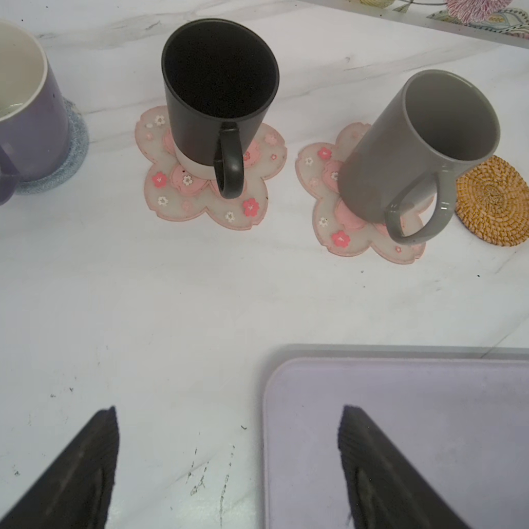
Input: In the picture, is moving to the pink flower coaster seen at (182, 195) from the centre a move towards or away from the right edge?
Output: away from
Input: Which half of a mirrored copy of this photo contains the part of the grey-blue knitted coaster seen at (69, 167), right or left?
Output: right
